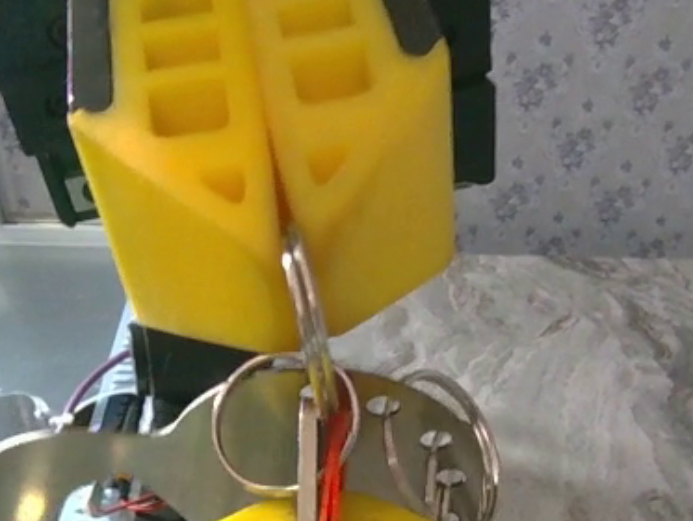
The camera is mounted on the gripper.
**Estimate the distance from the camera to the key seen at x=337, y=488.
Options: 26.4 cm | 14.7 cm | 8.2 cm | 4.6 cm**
8.2 cm

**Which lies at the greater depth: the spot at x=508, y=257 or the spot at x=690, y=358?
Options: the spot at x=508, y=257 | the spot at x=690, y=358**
the spot at x=508, y=257

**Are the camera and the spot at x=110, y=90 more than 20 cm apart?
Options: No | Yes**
No

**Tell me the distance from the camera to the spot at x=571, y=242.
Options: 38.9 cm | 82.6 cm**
82.6 cm

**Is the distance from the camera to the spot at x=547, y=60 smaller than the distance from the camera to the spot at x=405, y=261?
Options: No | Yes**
No

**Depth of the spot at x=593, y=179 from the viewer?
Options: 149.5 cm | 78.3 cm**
78.3 cm

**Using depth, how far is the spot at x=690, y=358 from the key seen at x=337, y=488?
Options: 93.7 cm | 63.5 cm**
63.5 cm

